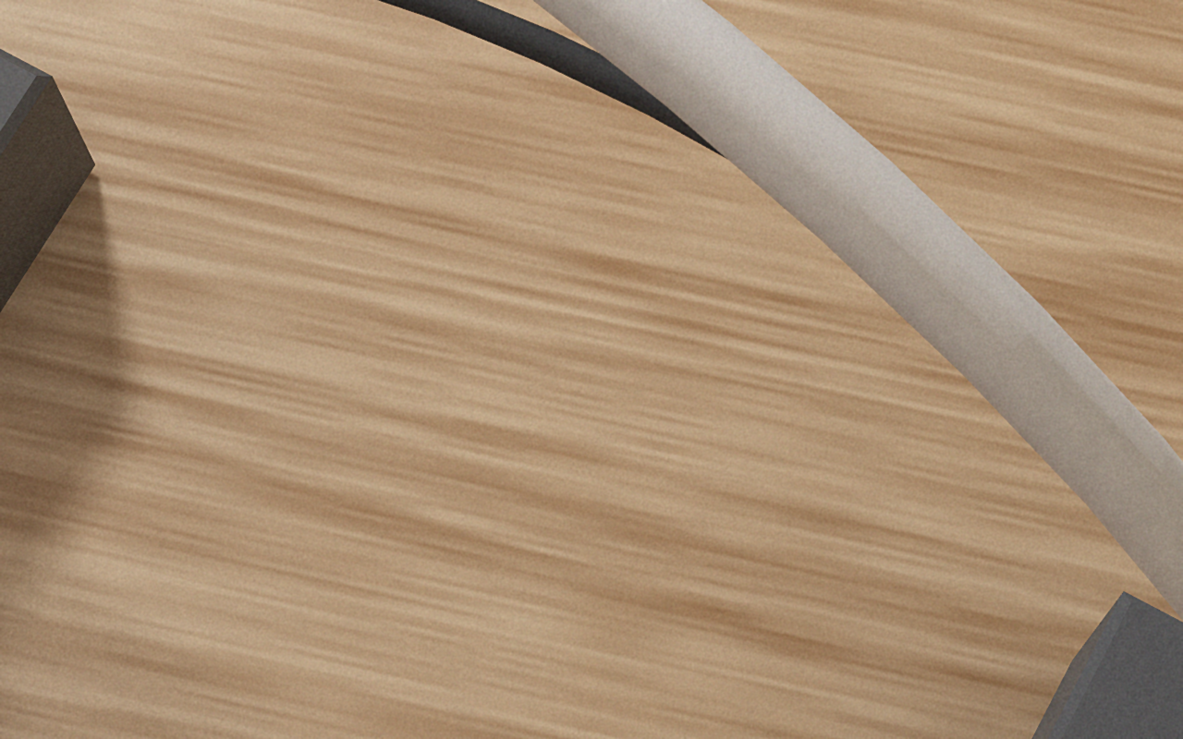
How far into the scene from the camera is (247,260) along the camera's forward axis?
0.615 m

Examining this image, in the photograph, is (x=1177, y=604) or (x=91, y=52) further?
(x=91, y=52)

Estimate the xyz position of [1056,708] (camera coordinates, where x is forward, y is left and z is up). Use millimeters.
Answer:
(544, -87, -63)

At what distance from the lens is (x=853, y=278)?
2.009 feet

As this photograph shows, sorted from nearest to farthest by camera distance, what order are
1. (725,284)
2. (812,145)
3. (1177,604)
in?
(812,145), (1177,604), (725,284)

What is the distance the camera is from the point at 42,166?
592mm

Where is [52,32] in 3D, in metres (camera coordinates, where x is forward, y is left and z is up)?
(0.631, 0.117, 0.073)

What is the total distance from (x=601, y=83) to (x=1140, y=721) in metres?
0.157

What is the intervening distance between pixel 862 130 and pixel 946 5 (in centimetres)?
3.5

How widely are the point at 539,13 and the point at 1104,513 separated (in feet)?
1.021

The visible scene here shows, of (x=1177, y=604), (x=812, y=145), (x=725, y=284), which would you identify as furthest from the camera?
(x=725, y=284)

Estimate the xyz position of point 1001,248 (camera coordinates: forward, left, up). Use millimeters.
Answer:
(614, -86, 25)

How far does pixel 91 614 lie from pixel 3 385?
0.053 m

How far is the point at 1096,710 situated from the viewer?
517 millimetres

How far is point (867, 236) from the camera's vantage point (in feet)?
1.080

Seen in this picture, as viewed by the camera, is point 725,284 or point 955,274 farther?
point 725,284

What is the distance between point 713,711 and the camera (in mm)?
586

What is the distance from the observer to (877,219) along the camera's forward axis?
32.8cm

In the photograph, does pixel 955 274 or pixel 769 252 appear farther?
pixel 769 252

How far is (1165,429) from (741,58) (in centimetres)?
29.4

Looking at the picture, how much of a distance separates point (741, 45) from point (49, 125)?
0.929 feet

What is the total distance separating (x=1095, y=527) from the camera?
1.956 ft

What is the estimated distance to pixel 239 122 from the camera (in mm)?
624
